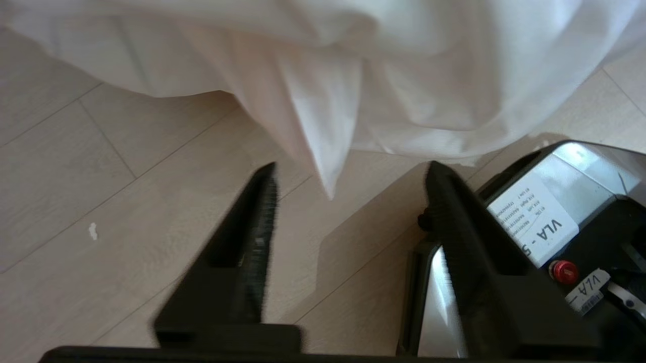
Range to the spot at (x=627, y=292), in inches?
16.0
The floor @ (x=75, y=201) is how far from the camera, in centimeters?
57.8
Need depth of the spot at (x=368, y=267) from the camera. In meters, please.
0.630
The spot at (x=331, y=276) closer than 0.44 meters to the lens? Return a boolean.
False
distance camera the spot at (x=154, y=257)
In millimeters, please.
569
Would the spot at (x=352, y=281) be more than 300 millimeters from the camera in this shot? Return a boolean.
True
